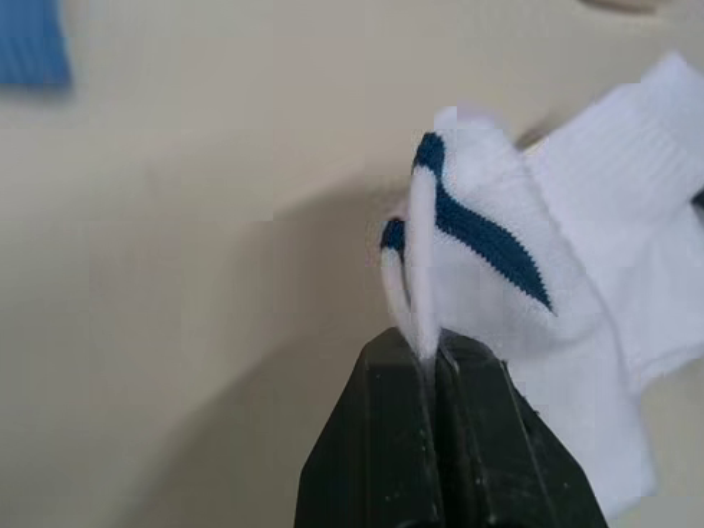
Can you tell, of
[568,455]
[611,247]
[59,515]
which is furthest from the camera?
[611,247]

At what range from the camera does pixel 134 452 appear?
0.328 feet

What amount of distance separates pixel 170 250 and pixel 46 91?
0.045 meters

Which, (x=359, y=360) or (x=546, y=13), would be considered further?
(x=546, y=13)

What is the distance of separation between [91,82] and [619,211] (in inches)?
6.19

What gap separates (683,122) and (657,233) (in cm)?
3.7

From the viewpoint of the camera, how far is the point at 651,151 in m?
0.183

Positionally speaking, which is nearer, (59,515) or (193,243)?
(59,515)

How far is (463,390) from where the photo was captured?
0.070 metres

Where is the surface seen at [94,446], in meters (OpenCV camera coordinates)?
(-0.045, 0.032, 0.098)

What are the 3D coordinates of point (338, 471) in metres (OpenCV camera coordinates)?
(-0.002, 0.023, 0.063)

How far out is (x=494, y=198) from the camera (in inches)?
4.21

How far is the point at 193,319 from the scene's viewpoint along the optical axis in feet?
0.389

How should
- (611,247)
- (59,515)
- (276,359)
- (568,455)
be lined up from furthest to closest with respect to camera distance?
(611,247)
(276,359)
(59,515)
(568,455)

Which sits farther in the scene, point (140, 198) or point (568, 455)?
point (140, 198)

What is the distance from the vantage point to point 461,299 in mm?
101

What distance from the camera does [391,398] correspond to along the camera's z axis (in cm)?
6.9

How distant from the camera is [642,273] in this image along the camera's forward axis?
0.599 ft

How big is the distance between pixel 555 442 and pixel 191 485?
6.7 cm

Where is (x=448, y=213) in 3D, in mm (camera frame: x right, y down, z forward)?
(17, -9, 100)

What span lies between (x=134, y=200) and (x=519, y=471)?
0.100 m

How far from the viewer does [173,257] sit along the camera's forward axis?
0.124 meters
